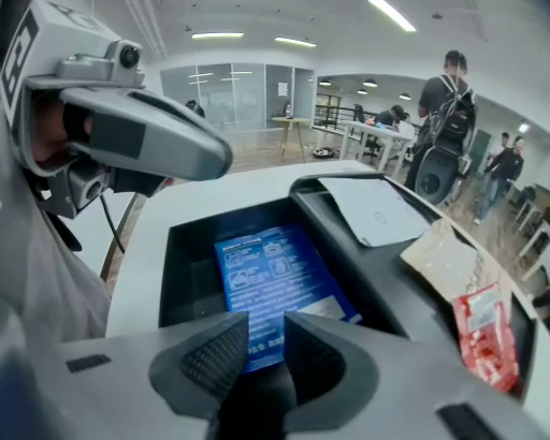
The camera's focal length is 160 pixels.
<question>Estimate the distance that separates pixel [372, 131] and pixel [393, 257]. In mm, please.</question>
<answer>roughly 2466 millimeters</answer>
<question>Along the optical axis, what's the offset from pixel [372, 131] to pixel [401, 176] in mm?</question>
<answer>Estimated 594 millimeters.</answer>
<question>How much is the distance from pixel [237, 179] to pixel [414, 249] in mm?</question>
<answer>roughly 335 millimeters</answer>
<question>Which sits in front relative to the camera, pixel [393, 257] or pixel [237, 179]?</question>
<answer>The nearer one is pixel [393, 257].</answer>
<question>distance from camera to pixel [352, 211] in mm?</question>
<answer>Estimated at 123 millimeters.</answer>
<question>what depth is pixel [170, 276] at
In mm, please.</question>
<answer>About 103 millimeters.</answer>
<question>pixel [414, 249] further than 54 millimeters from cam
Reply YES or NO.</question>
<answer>YES.</answer>
